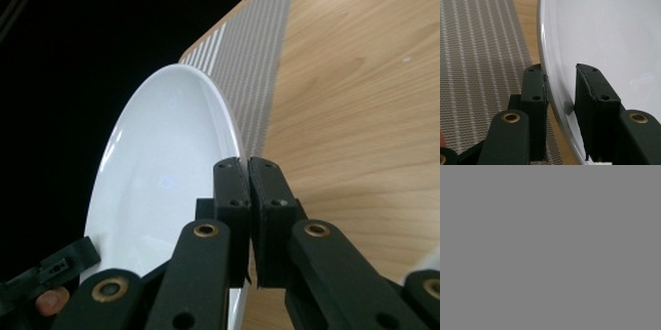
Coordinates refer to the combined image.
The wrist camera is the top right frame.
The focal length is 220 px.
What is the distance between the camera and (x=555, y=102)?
0.094m

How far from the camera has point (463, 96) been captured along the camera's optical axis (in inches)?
6.96

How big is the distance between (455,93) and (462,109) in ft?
0.045

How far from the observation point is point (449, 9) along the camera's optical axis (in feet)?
0.682

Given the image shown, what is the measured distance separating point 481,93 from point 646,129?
5.90 inches

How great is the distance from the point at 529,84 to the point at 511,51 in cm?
15.5

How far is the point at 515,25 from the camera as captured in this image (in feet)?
0.837

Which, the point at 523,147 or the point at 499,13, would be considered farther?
the point at 499,13

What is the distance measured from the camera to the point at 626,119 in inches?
2.81

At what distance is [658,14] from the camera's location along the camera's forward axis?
214 millimetres

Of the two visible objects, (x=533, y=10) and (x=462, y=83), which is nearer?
(x=462, y=83)

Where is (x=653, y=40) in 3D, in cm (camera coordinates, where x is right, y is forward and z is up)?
(9.6, 21.0, 4.0)

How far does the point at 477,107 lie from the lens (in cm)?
18.0

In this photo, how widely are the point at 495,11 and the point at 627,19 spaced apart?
14.0 cm

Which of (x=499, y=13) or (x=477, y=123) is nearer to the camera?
(x=477, y=123)

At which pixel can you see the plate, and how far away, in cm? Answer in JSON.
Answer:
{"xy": [611, 34], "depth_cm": 18.6}

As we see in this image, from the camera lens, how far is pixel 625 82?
18.0 centimetres

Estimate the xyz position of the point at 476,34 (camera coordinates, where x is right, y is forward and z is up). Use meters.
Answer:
(-0.073, 0.214, 0.048)
